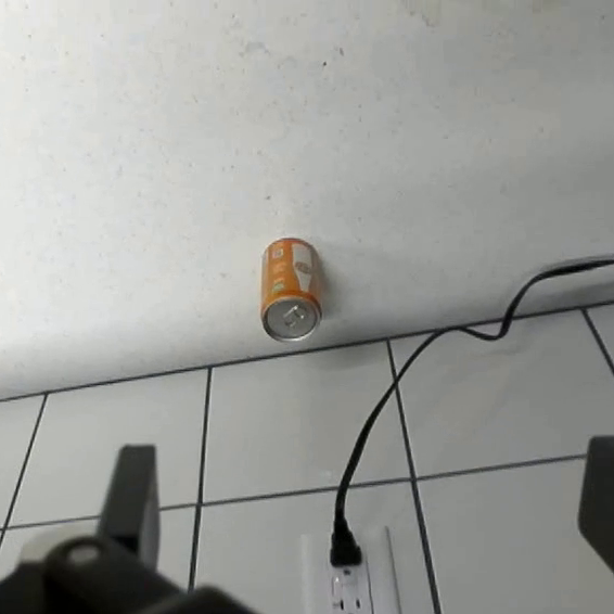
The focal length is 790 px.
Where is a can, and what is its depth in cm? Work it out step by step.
Pixel: (288, 258)
Endpoints: (261, 289), (318, 289)
Apparent size = 318 - 261 = 57 px
Real size: about 5.3 cm
Distance = focal length * real size / apparent size = 790 * 5.3 / 57 = 73.5 cm
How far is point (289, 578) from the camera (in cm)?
66.8
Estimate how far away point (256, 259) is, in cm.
81.5
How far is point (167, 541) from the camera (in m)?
0.730
